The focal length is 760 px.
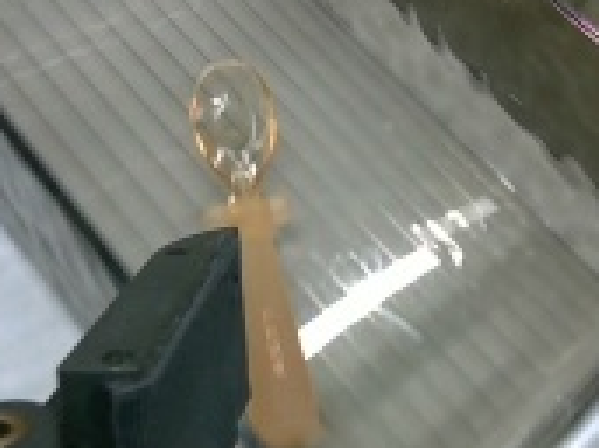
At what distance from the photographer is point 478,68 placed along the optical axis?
0.868 feet

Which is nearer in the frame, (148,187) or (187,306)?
(187,306)

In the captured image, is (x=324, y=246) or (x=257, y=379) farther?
(x=324, y=246)

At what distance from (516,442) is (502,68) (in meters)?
0.124

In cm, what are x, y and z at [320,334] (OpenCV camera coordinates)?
(0.7, 3.4, 23.5)

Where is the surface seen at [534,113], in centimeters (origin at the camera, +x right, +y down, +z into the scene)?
(8.0, -3.8, 25.2)

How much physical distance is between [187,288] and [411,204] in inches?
7.39

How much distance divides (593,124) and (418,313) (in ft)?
0.270

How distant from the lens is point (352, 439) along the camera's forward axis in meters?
0.218

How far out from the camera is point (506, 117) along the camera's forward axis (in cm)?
26.4

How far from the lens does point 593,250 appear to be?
25.9 centimetres

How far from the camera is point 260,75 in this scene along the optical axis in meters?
0.289

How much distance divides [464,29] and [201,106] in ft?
0.316

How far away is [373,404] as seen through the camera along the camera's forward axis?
0.225 meters

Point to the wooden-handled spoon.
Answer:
(250,257)

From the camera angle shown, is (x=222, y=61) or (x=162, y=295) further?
(x=222, y=61)

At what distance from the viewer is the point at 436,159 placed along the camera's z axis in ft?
0.914

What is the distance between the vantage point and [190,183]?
25.8cm
